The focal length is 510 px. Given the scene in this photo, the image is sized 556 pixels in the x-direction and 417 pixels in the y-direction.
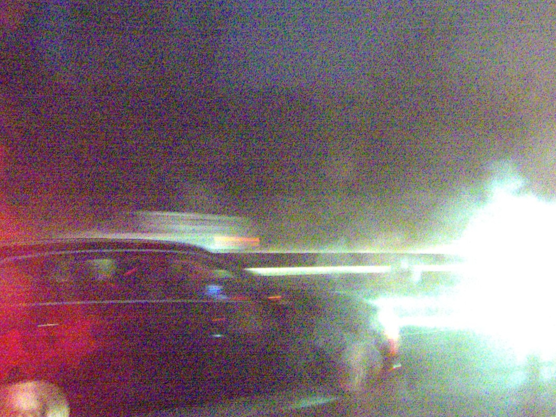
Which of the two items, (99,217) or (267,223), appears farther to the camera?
(99,217)

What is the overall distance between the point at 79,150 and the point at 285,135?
36.7 ft

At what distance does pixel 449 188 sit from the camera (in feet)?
129

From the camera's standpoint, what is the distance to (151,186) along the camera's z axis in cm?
2885

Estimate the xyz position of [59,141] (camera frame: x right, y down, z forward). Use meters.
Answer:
(-10.38, -3.06, 25.05)

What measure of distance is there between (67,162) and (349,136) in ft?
62.0

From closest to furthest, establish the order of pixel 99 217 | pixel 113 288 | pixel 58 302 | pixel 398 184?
pixel 58 302 → pixel 113 288 → pixel 99 217 → pixel 398 184

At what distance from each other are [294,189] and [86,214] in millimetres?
13659

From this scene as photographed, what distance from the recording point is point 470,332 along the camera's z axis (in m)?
8.08

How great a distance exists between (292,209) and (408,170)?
1095cm

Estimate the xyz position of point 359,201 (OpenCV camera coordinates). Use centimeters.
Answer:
(513, -40, 3191)

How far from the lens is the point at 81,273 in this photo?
372 cm

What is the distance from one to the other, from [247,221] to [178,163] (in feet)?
35.0

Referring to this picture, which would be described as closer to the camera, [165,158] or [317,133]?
[165,158]

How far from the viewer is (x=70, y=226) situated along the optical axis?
2353 cm

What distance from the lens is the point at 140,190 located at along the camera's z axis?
2866cm

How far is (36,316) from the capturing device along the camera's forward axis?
3.50m

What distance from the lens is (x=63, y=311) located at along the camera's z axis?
11.7 ft

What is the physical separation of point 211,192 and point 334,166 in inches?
323

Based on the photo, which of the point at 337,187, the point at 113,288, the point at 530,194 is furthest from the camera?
the point at 530,194

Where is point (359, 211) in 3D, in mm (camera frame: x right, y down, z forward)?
(5097, 200, 31968)

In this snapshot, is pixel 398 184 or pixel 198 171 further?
pixel 398 184

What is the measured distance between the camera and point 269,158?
99.2 feet
